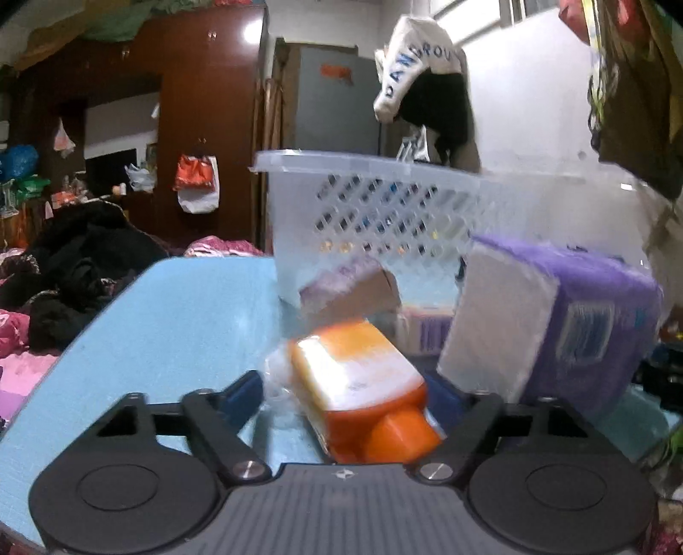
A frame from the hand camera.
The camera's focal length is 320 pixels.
Give me the depth of the spot at pixel (564, 92). Measure in cm. Format: JSON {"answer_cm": 66.5}
From the camera, how far is the spot at pixel (296, 316)? Measure in cm. Format: JSON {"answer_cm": 26.1}
I want to know how far the spot at pixel (397, 57) is from the camera. Measure in cm. Format: JSON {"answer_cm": 102.9}
